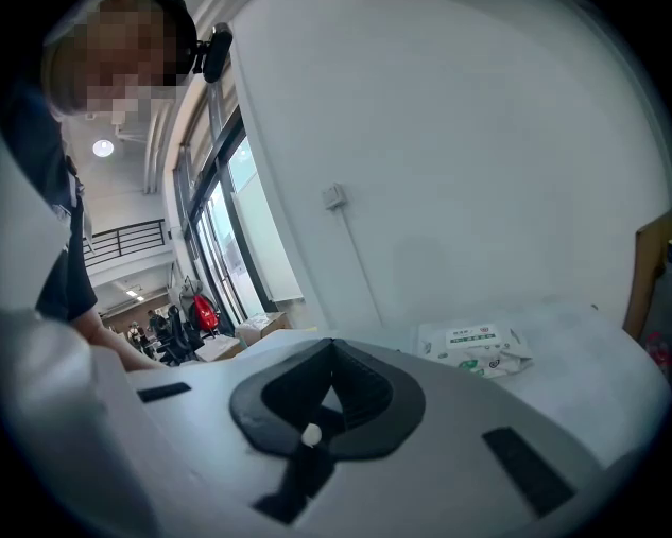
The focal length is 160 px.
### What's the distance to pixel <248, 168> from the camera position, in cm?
131.4 centimetres or so.

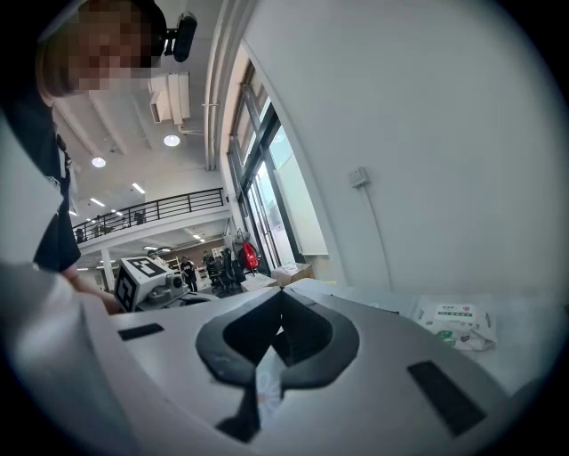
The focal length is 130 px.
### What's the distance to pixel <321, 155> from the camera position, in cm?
76.7 centimetres or so.

